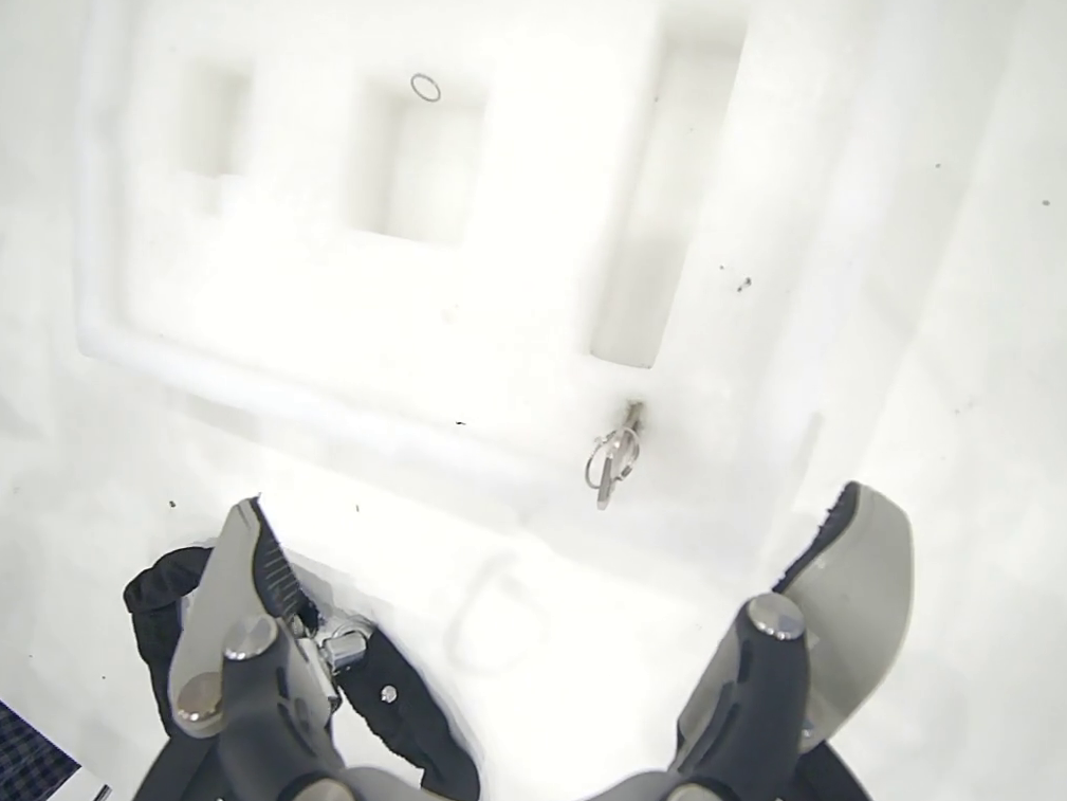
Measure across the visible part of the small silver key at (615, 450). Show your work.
Physical size ≈ 3.2 cm
Edge pixels: (596, 492), (639, 401)
Size in the image = √((639 - 596)² + (492 - 401)²) = 101 px
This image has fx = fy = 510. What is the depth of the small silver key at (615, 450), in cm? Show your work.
Distance = focal length · physical size / size in the image = 510 · 3.2 / 101 = 16.2 cm
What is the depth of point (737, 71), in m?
0.132
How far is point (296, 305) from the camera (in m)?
0.194
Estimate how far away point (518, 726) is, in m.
0.244
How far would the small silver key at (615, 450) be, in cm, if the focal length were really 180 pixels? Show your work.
Distance = focal length · physical size / size in the image = 180 · 3.2 / 101 = 5.7 cm
